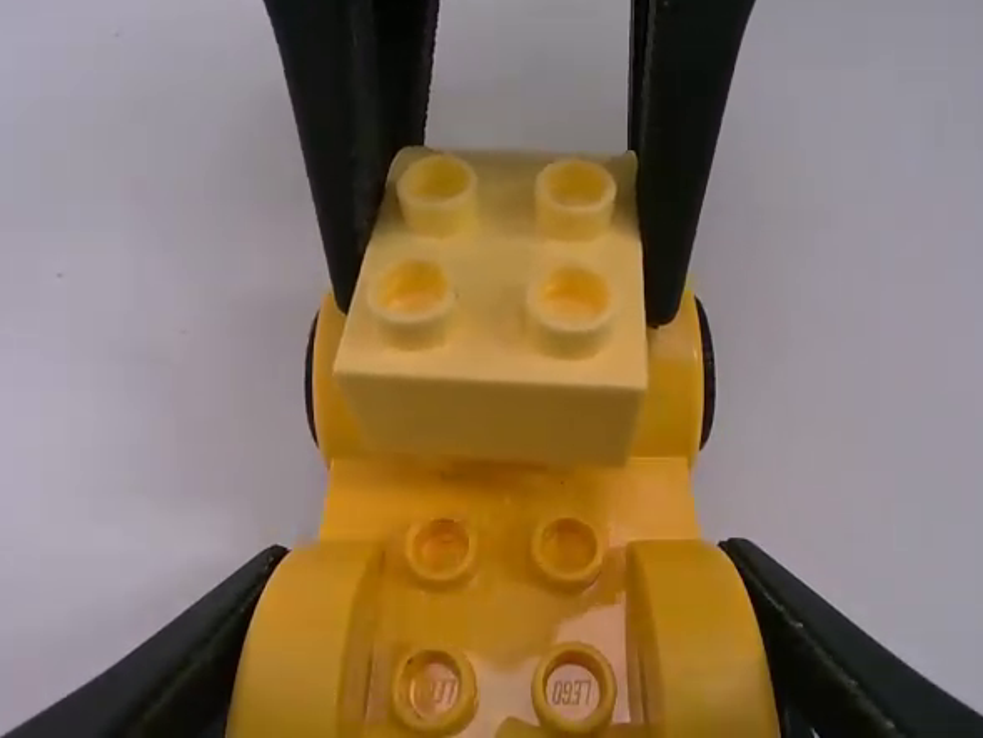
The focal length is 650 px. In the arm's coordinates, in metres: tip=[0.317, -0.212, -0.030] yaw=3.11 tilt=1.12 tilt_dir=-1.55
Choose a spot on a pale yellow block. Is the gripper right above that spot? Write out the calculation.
Pale yellow block: at (451, 369)
Spot straight below the gripper: (511, 580)
Error right in the image: about -0.003 m
Error up in the image: about 0.011 m
Image right, in the arm's axes = (cos(yaw), sin(yaw)) = (cos(3.11), sin(3.11)) = (-1.000, 0.032)
Image up, in the arm's axes = (-sin(yaw), cos(yaw)) = (-0.032, -1.000)
Move = error right * image right + error up * image up = -0.003 * (-1.000, 0.032) + 0.011 * (-0.032, -1.000) = (0.003, -0.011) m
Goal = tip + move = (0.317, -0.212) + (0.003, -0.011) = (0.320, -0.223) m
Length of the move = sqrt(0.003^2 + (-0.011)^2) = 0.011 m
Lined up (within 0.02 m)? 0.011 < 0.02, so yes
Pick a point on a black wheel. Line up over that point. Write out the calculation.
Black wheel: at (703, 321)
Spot straight below the gripper: (511, 580)
Error right in the image: about 0.031 m
Error up in the image: about 0.033 m
Image right, in the arm's axes = (cos(yaw), sin(yaw)) = (cos(3.11), sin(3.11)) = (-1.000, 0.032)
Image up, in the arm's axes = (-sin(yaw), cos(yaw)) = (-0.032, -1.000)
Move = error right * image right + error up * image up = 0.031 * (-1.000, 0.032) + 0.033 * (-0.032, -1.000) = (-0.032, -0.032) m
Goal = tip + move = (0.317, -0.212) + (-0.032, -0.032) = (0.285, -0.244) m
Length of the move = sqrt((-0.032)^2 + (-0.032)^2) = 0.045 m
Lined up before the move (within 0.02 m)? 0.045 >= 0.02, so no
